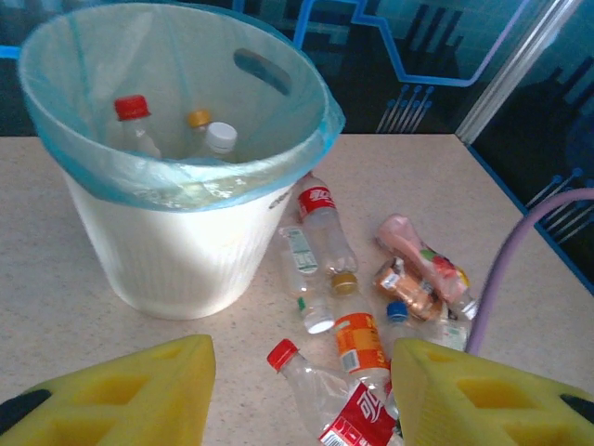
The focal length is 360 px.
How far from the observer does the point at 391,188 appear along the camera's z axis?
0.771 metres

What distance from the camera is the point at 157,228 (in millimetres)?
304

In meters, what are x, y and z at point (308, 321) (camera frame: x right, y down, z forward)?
(0.016, 0.134, 0.492)

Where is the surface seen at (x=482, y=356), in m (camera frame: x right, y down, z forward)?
(0.291, 0.210, 0.562)

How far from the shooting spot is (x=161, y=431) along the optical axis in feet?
0.200

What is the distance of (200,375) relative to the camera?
0.269ft

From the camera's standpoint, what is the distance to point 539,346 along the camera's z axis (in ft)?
1.976

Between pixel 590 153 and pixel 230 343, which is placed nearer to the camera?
pixel 230 343

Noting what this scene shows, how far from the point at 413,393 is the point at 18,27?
0.662 m

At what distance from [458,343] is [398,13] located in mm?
580

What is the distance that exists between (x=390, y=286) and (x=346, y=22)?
0.470 m

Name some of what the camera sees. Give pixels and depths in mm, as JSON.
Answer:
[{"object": "bin", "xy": [168, 252], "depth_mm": 336}]

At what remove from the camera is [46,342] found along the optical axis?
1.391 feet

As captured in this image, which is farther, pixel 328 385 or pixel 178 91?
pixel 178 91

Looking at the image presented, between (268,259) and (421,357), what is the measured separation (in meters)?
0.508

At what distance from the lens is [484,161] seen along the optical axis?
0.952 meters

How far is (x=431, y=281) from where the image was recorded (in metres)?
0.569

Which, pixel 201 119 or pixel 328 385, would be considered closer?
pixel 328 385
